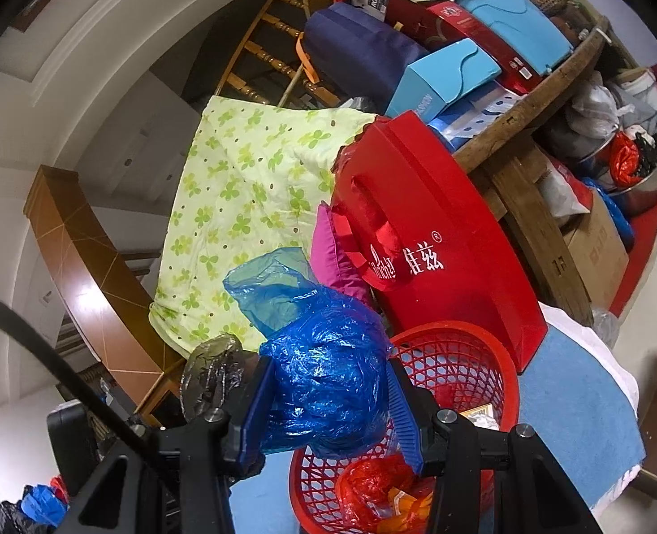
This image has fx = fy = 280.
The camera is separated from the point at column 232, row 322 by 127.8 cm.
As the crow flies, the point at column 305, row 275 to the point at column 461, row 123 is 53.3 cm.
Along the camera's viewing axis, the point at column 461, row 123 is 46.8 cm out.
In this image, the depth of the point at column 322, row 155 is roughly 71.8 cm.
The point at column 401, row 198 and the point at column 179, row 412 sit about 150.0 cm from each other.
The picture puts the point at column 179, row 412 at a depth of 116.0 cm.
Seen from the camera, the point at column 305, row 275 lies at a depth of 14.6 cm.
